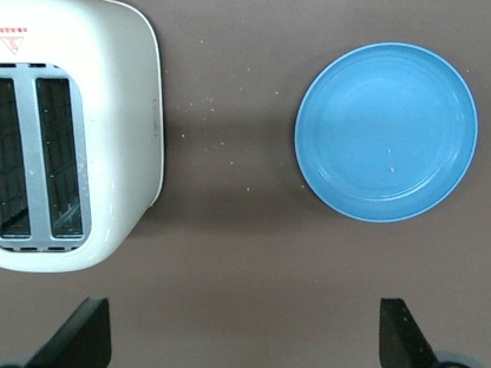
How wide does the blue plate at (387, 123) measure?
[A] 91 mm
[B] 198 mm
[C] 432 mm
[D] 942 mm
[B] 198 mm
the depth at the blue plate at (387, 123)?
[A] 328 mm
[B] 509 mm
[B] 509 mm
